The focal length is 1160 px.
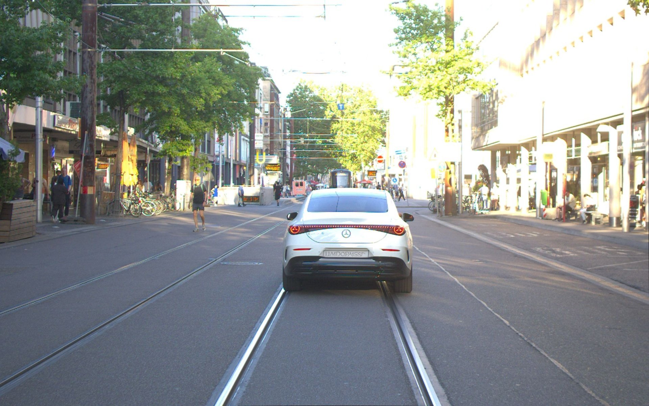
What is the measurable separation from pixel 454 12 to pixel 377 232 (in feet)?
145

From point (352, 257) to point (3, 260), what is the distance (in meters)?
9.43

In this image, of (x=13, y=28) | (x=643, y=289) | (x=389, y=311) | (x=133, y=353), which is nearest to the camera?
(x=133, y=353)

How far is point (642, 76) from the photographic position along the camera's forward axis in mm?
37281

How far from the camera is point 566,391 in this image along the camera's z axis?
8783 mm

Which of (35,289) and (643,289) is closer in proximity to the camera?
(35,289)

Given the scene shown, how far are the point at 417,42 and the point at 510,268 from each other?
3906cm

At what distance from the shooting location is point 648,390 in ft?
29.8

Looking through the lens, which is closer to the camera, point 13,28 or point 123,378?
point 123,378

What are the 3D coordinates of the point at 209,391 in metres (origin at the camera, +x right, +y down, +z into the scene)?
(-0.84, 1.42, 8.58)

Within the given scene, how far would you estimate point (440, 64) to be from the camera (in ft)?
202

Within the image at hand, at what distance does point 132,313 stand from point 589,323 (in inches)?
210

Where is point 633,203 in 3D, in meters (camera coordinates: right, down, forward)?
(11.34, 0.17, 42.22)

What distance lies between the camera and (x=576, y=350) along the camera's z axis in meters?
11.3

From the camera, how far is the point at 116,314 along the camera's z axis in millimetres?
13574

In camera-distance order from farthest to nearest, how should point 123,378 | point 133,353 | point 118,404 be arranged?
point 133,353 > point 123,378 > point 118,404

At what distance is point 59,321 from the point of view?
12.8 meters

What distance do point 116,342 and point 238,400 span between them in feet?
10.2

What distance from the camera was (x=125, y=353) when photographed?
10.4 metres

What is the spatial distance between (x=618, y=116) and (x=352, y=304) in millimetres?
28980

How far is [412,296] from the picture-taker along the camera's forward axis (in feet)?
52.1

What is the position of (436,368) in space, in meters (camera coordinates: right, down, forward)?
(0.95, 1.41, 9.67)

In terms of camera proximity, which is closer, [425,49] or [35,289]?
[35,289]
